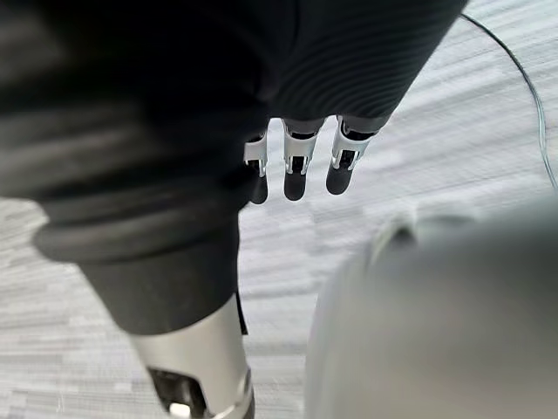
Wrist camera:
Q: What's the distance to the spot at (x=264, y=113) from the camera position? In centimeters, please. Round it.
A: 7 centimeters.
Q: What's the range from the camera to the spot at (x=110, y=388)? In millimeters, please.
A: 700 millimeters.
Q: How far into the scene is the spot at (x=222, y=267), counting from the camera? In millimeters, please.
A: 65 millimeters.
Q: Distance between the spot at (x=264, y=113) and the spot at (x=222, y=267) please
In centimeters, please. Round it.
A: 4 centimeters.
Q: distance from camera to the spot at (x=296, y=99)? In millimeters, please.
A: 82 millimeters.
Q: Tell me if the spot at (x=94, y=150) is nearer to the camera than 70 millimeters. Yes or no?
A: Yes.
